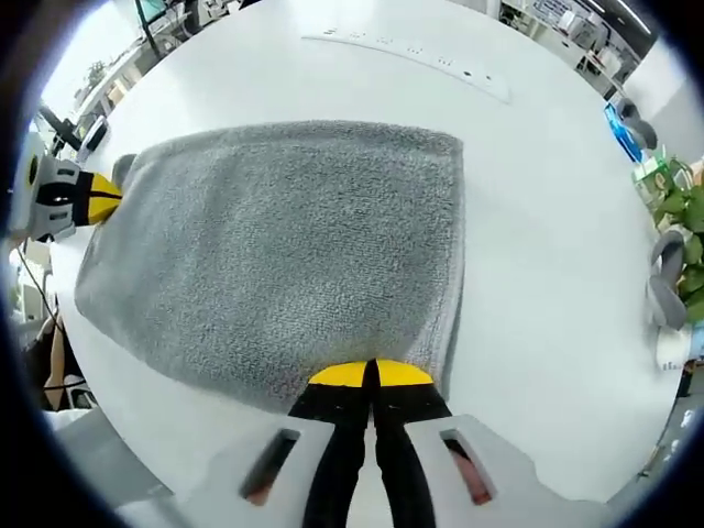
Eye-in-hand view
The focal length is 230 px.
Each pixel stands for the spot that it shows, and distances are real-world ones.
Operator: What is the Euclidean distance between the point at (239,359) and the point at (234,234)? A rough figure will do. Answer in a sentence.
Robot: I get 0.07 meters.
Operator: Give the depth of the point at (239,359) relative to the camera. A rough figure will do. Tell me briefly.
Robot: Estimated at 0.11 meters.
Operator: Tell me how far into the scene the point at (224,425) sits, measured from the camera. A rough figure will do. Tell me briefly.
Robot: Somewhere near 0.10 meters.
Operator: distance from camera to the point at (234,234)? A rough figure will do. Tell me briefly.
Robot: About 0.12 meters from the camera.
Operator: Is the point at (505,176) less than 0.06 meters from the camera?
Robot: no
